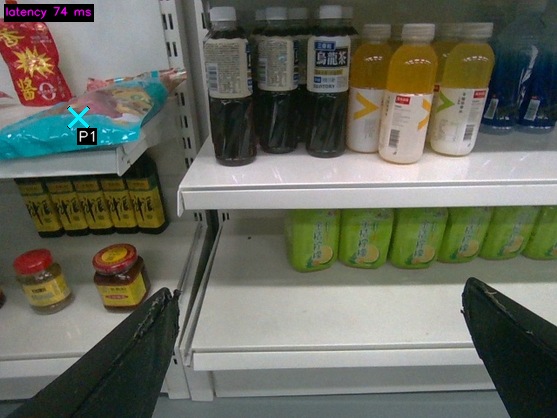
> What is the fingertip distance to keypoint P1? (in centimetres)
44.6
